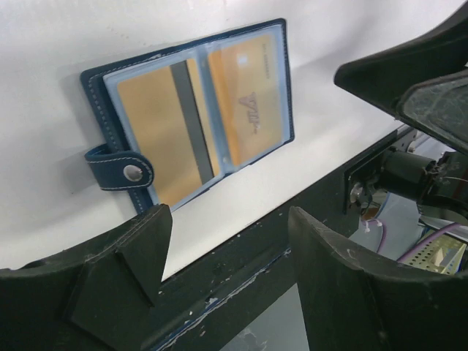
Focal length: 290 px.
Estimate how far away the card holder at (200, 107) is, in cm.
19.7
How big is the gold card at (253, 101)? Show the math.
Real size ≈ 8.6 cm
Opposite edges: (239, 43), (265, 151)
Size in the image = √((265 - 239)² + (151 - 43)²) = 111 px
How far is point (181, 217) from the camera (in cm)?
22.0
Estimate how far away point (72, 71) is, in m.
0.14
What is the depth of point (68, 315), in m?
0.06
